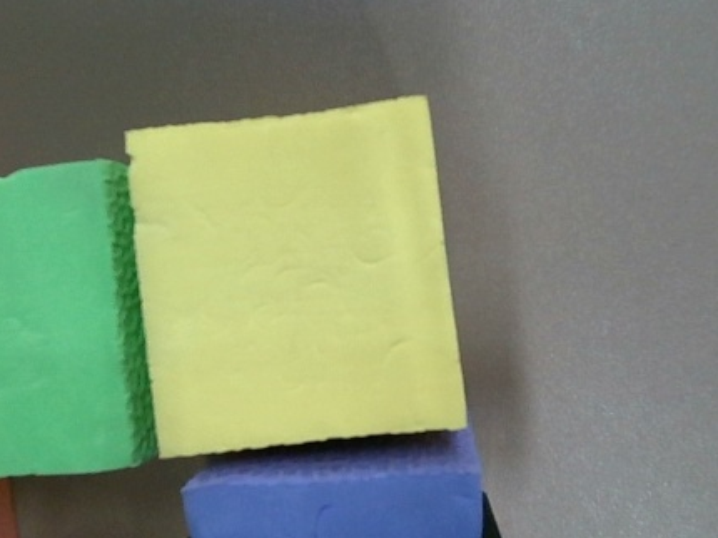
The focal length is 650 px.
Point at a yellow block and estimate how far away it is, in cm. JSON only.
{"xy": [293, 251], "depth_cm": 12.3}
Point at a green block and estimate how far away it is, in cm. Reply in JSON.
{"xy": [2, 348], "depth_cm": 12.7}
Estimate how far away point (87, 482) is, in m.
0.191
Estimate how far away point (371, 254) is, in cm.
12.2
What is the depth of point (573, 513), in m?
0.181
